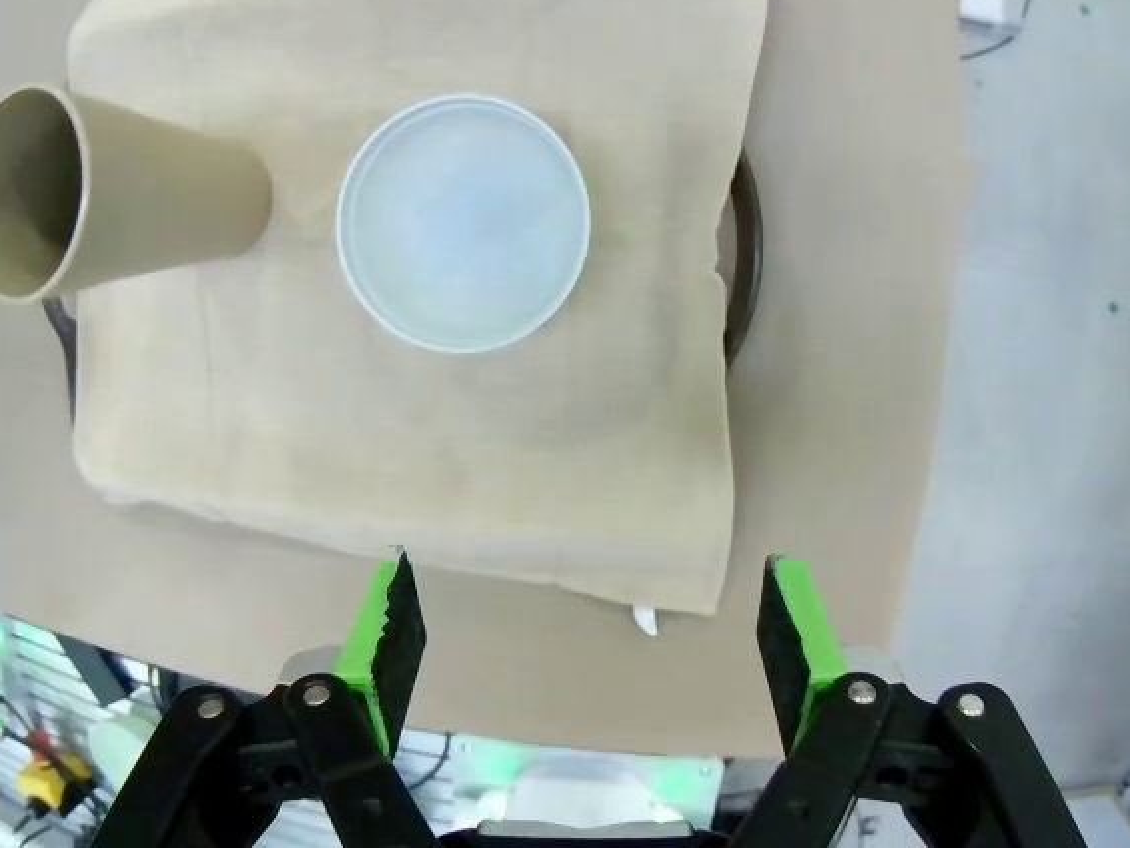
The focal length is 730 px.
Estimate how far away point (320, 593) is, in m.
0.420
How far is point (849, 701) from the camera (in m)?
0.093
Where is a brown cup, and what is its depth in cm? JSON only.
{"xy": [58, 224], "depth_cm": 27.7}
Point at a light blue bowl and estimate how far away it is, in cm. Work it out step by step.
Location: (462, 218)
Opposite edges: (464, 94), (464, 352)
Apparent span = 352 - 94 = 258 px
Physical span ≈ 11.5 cm
Depth = focal length × physical span / apparent span = 730 × 11.5 / 258 = 32.5 cm
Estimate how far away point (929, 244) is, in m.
0.344
